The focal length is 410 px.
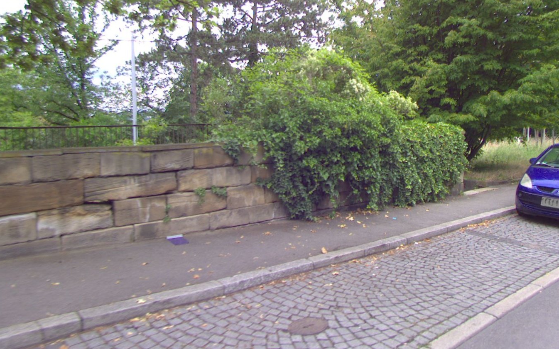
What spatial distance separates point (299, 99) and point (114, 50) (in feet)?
78.9

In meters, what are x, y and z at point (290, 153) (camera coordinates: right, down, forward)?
(0.17, -0.31, 6.16)

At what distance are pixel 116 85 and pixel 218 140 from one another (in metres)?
20.6

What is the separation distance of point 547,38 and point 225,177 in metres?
11.5

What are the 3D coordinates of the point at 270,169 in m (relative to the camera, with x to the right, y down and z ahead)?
(-0.14, -0.08, 6.15)

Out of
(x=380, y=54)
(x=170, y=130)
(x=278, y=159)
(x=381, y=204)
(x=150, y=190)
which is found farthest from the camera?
(x=170, y=130)

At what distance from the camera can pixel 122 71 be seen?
2653cm

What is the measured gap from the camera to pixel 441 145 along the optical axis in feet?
28.0

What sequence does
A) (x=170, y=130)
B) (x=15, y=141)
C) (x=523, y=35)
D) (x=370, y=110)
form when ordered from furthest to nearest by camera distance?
(x=170, y=130) → (x=15, y=141) → (x=523, y=35) → (x=370, y=110)

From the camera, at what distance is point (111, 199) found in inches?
192

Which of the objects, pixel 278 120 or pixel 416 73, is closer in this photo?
pixel 278 120

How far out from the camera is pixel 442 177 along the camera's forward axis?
8.44m

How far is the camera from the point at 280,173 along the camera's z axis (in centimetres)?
607

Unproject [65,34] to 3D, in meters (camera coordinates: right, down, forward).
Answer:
(-4.82, -3.03, 9.07)

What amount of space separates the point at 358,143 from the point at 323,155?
2.11 feet

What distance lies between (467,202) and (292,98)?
14.1 feet

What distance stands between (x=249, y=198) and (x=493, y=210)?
4786mm

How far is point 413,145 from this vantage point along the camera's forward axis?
806 cm

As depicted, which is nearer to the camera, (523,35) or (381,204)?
(381,204)

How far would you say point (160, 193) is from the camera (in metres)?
5.08

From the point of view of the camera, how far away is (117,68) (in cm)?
2599

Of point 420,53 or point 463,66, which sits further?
point 420,53

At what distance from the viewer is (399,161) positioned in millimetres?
7358
